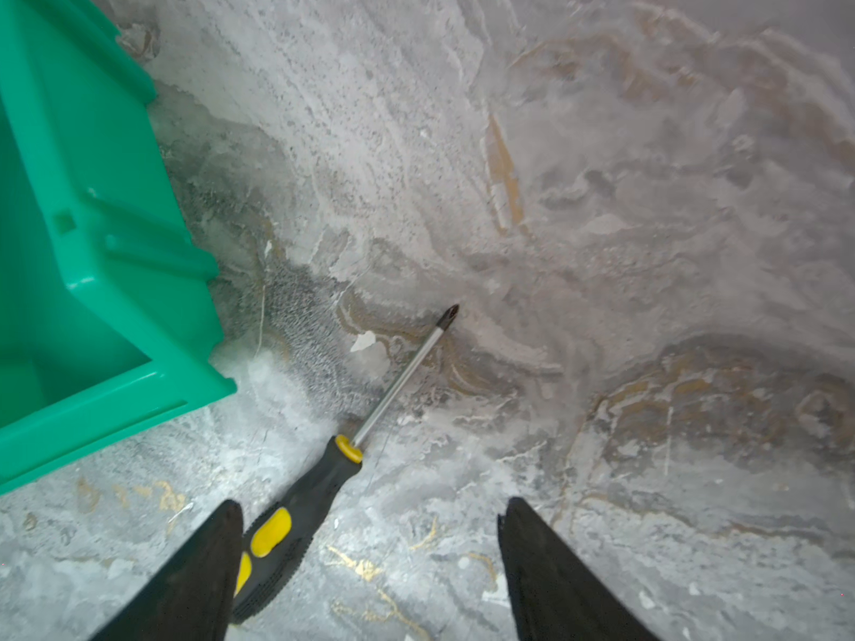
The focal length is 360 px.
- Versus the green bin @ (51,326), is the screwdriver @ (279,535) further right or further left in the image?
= right
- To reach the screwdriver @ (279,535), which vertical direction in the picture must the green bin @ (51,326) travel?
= down
